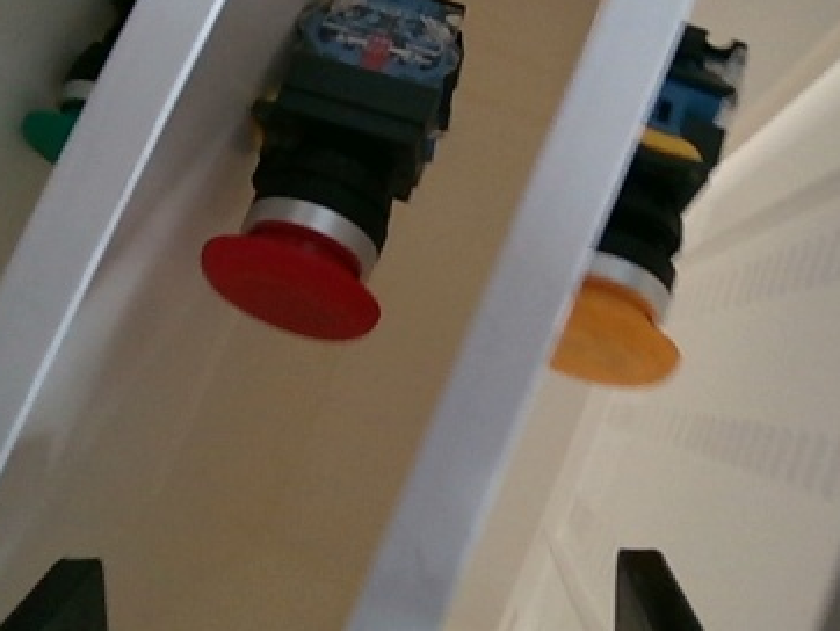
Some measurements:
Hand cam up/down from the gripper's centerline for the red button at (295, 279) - up
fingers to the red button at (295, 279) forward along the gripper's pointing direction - 2 centimetres
